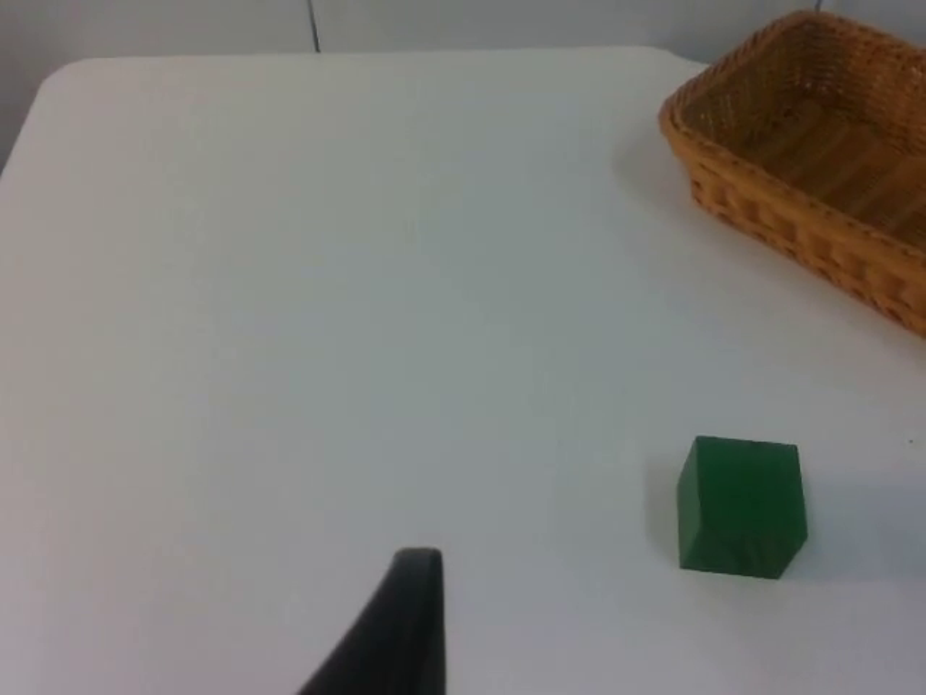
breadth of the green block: 63 mm
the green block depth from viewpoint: 413 mm
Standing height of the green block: 48 mm
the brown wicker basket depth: 633 mm
